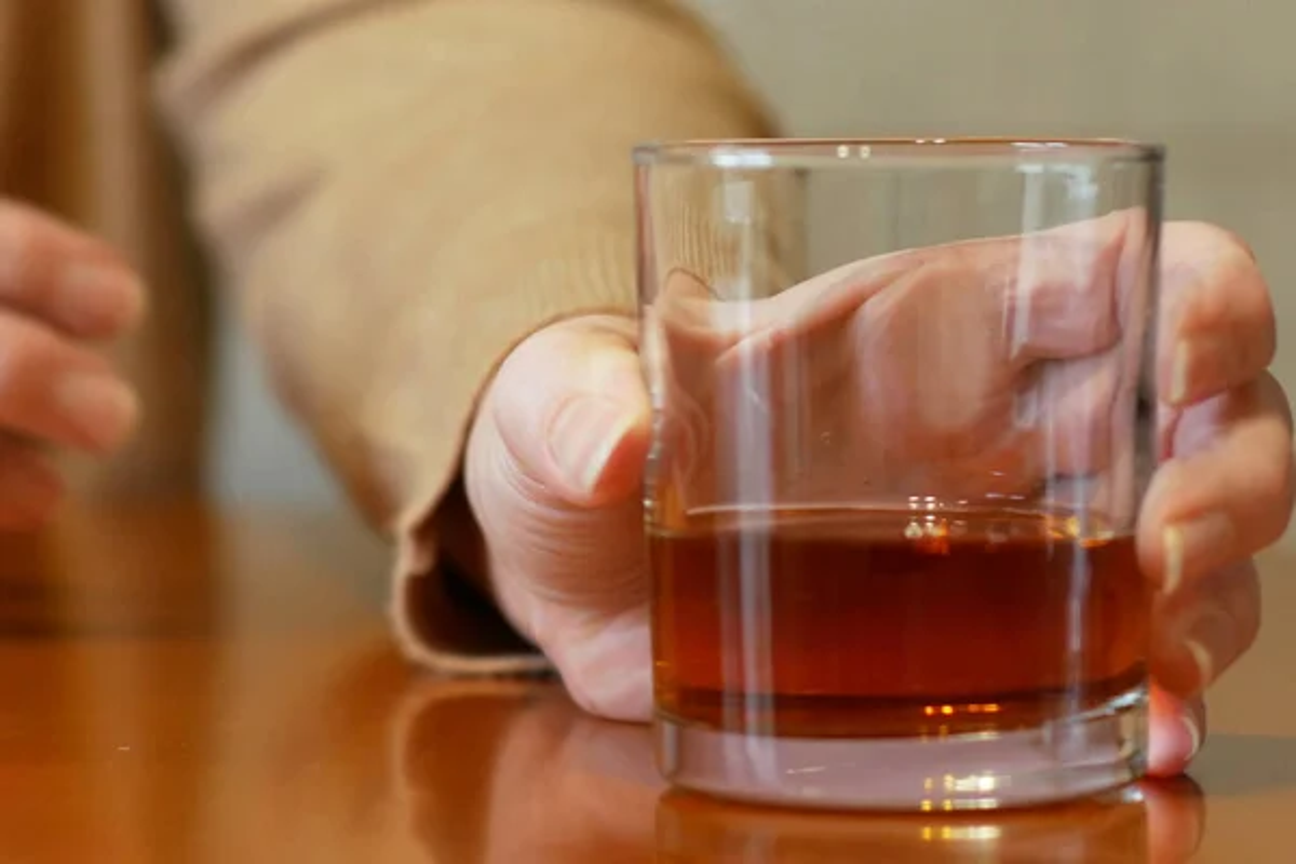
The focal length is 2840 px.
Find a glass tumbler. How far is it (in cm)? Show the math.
Location: (901, 469)
Endpoints: (895, 145), (901, 806)
Apparent span = sqrt((901 - 895)^2 + (806 - 145)^2) = 661 px
True span ≈ 9.7 cm
Distance = focal length * true span / apparent span = 2840 * 9.7 / 661 = 41.7 cm
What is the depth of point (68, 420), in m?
0.57
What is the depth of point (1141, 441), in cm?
43.1
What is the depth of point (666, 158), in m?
0.43
